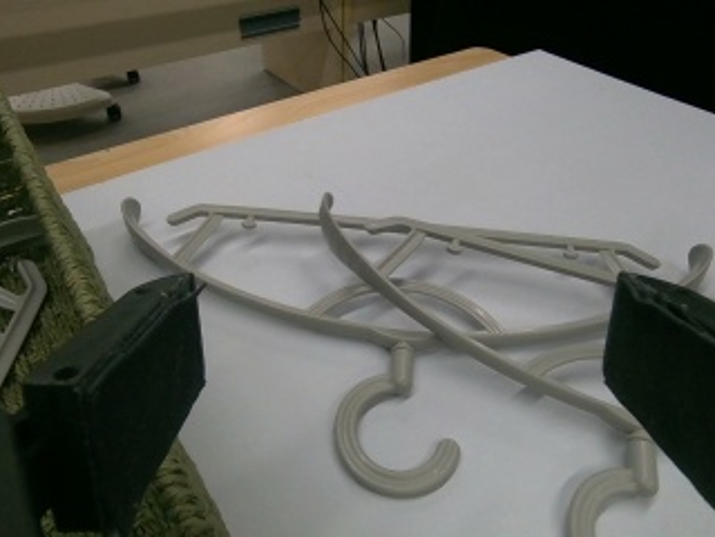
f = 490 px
| how much farther the spot at pixel x=253, y=92 is than the spot at pixel x=691, y=253 | 1592 millimetres |
| the spot at pixel x=282, y=137 to the spot at pixel x=465, y=206 dist | 195 millimetres |
| depth of the spot at pixel x=206, y=61 | 2164 millimetres |
| distance from camera to the spot at pixel x=465, y=206 | 398 millimetres |
| measured depth of the spot at pixel x=282, y=137 | 473 millimetres |
